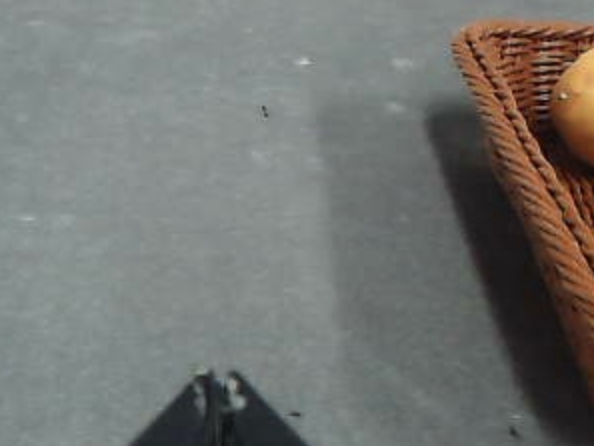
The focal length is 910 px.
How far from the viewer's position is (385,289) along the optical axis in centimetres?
37.7

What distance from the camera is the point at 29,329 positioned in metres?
0.330

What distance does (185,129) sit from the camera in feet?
1.592

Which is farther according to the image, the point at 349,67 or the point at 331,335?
the point at 349,67

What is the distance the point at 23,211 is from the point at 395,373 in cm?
18.1

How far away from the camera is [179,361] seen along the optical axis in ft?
1.067

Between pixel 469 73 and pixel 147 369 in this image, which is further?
pixel 469 73

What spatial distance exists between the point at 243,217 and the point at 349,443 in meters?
0.143

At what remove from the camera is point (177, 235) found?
39.5 cm

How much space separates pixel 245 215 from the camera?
414mm

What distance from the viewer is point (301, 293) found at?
36.8cm

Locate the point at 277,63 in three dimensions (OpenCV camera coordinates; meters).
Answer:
(-0.013, -0.102, 0.575)

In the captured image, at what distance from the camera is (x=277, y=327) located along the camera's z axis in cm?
34.7

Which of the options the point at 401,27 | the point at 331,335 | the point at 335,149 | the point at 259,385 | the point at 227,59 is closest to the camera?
the point at 259,385

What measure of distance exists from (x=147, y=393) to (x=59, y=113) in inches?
8.92

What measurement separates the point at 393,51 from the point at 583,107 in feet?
0.686

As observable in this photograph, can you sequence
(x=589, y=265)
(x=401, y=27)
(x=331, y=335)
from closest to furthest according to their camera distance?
(x=589, y=265)
(x=331, y=335)
(x=401, y=27)

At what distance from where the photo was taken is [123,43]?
0.586m

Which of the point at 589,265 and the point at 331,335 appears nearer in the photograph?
the point at 589,265

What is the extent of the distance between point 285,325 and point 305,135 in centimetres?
16.7

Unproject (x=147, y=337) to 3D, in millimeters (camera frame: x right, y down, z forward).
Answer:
(-56, 43, 334)

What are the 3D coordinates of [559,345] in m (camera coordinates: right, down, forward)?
(0.099, 0.046, 0.355)

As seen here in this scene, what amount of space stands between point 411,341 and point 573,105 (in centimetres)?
14.8
